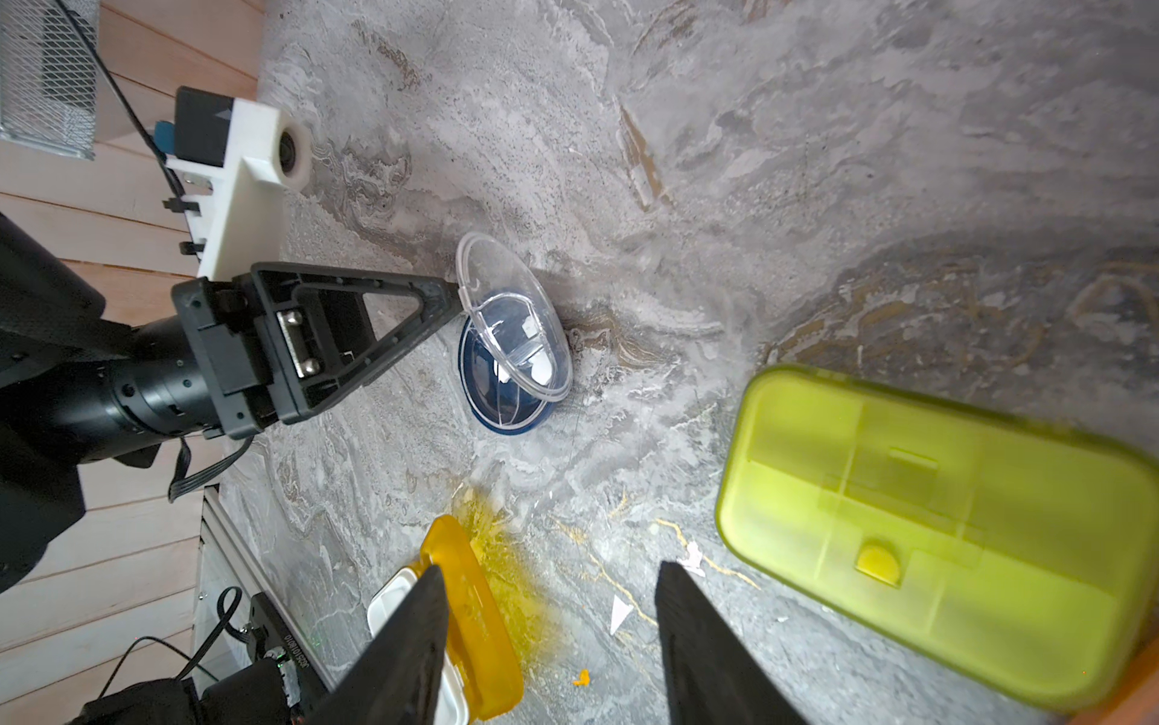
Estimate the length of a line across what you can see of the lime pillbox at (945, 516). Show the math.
Actual size: about 6.8 cm
Edge pixels: (912, 648), (973, 408)
Size in pixels = sqrt((973 - 912)^2 + (648 - 408)^2) = 248 px
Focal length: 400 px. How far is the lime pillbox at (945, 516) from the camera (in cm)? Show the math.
Distance = focal length * actual size / size in pixels = 400 * 6.8 / 248 = 11.0 cm
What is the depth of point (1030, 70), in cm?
12.1
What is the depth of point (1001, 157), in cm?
12.4
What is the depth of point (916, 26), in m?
0.136
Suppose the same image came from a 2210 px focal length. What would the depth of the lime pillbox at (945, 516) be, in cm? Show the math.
Distance = focal length * actual size / size in pixels = 2210 * 6.8 / 248 = 60.6 cm
